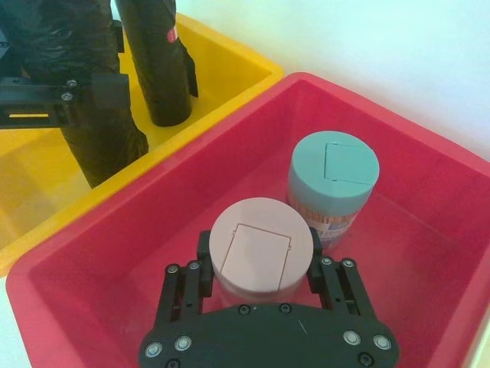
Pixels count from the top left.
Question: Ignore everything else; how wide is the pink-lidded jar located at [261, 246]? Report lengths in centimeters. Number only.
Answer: 5

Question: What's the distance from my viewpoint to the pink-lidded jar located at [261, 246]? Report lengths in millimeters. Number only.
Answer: 144

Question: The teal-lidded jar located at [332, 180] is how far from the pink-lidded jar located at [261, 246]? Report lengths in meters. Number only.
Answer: 0.05

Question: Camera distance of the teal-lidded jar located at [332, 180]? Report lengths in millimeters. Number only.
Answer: 163

